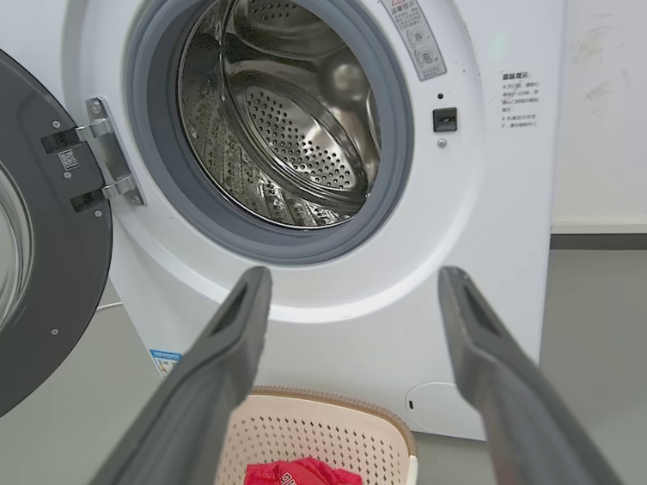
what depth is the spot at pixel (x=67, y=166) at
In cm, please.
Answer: Roughly 50.8 cm from the viewpoint.
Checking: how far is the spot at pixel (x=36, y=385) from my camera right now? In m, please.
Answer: I'd estimate 0.523 m.
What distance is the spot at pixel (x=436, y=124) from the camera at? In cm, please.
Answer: Close to 40.9 cm.
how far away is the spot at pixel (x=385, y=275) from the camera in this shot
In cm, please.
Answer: 51.6 cm, roughly.
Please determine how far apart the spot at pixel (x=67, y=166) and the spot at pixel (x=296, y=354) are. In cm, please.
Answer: It's about 37.7 cm.
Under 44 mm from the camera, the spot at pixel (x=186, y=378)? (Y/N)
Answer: N
